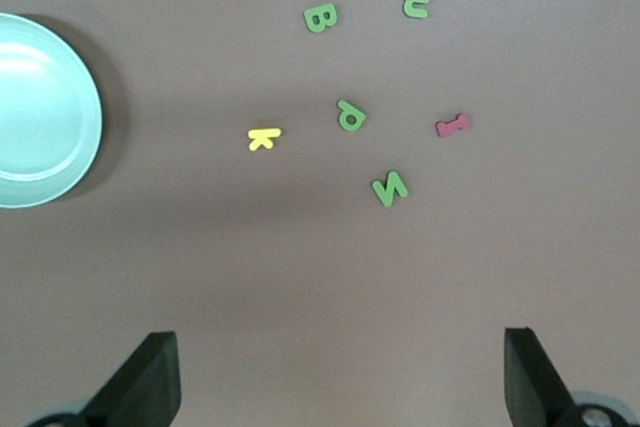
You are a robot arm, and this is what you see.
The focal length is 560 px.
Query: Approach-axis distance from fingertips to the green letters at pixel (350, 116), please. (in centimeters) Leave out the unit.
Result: 41.9
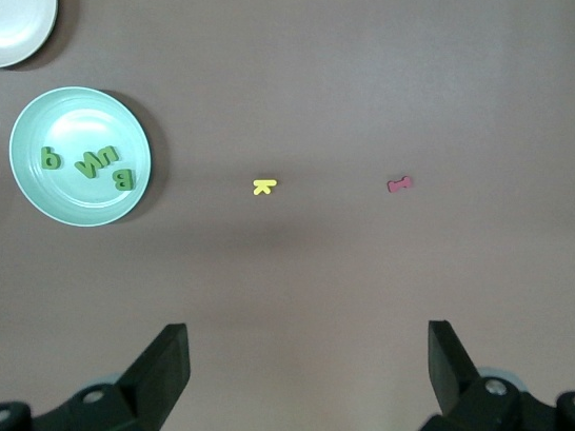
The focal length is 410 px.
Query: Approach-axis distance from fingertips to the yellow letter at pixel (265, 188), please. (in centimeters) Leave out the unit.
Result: 43.2
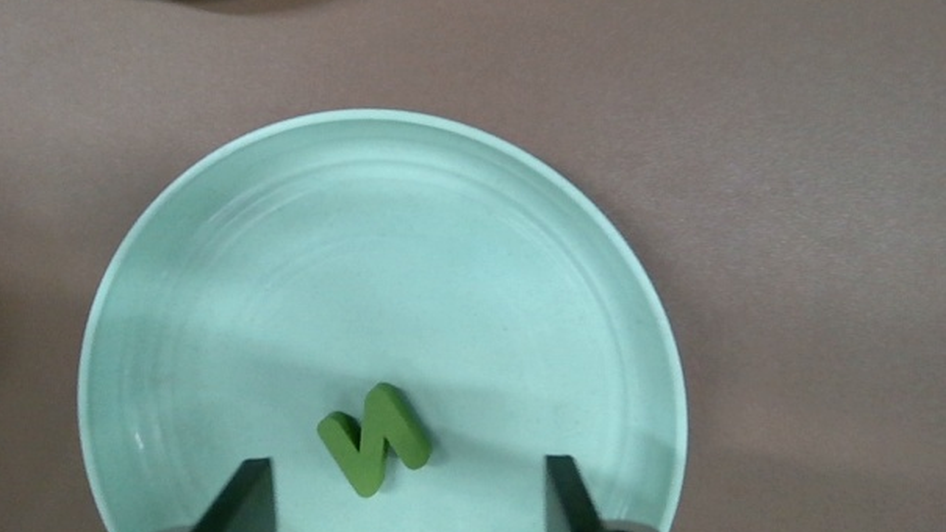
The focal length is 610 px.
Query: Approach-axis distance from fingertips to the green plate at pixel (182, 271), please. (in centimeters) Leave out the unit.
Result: 5.2
